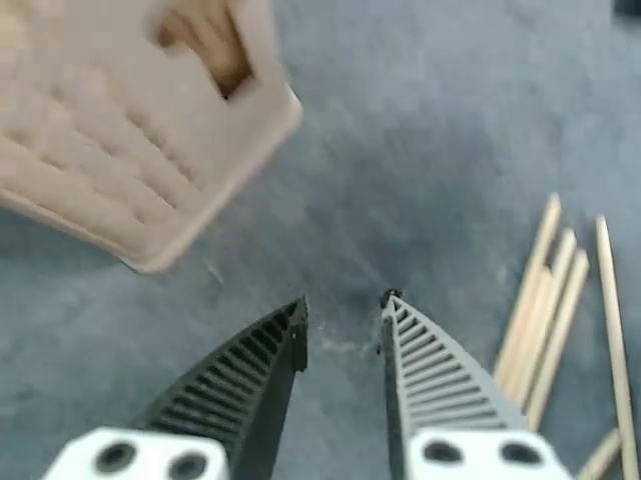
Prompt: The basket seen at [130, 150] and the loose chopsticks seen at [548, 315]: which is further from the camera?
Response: The loose chopsticks.

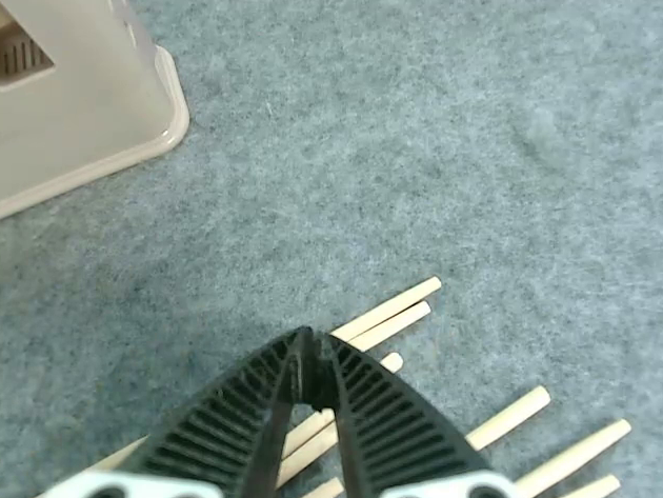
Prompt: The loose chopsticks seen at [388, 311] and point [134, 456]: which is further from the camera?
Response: The loose chopsticks seen at [388, 311].

